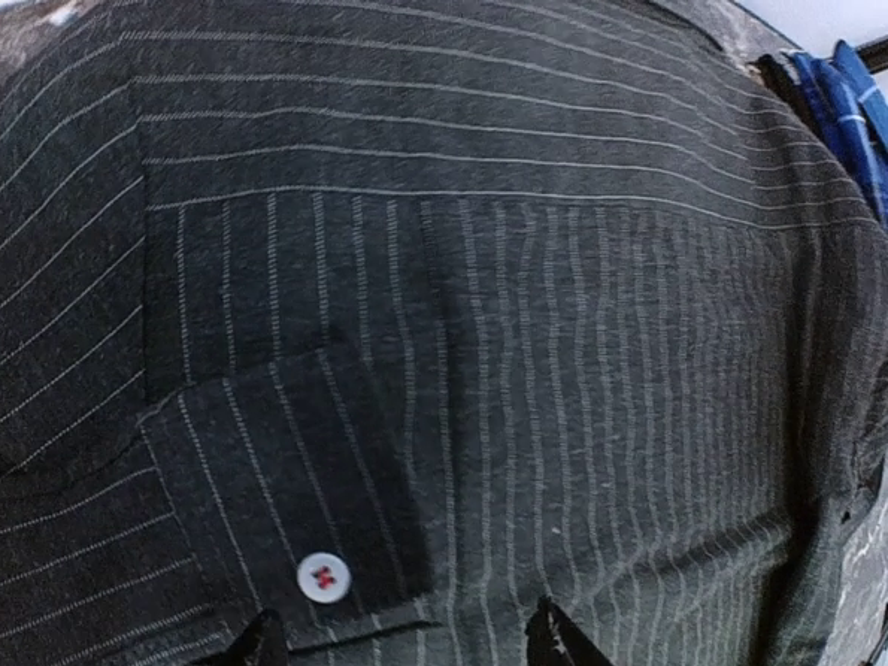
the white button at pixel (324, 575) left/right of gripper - left
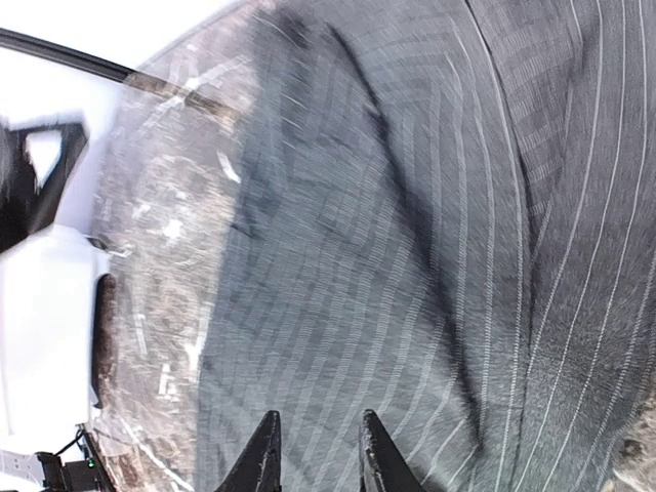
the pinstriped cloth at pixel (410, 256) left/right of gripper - right
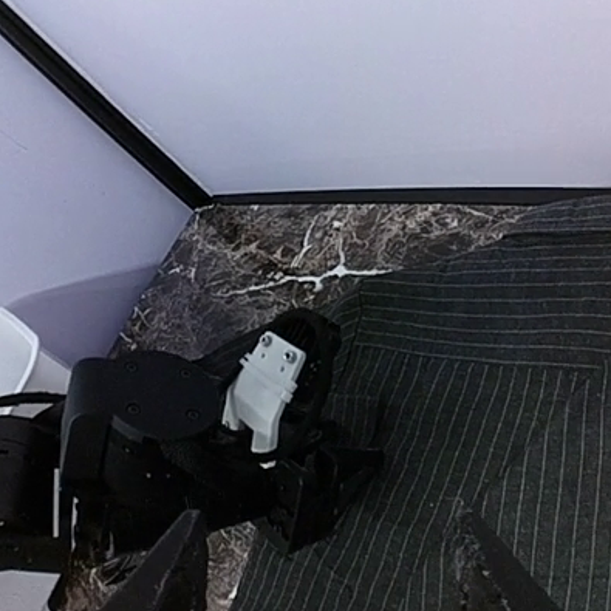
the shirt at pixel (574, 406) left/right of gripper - right
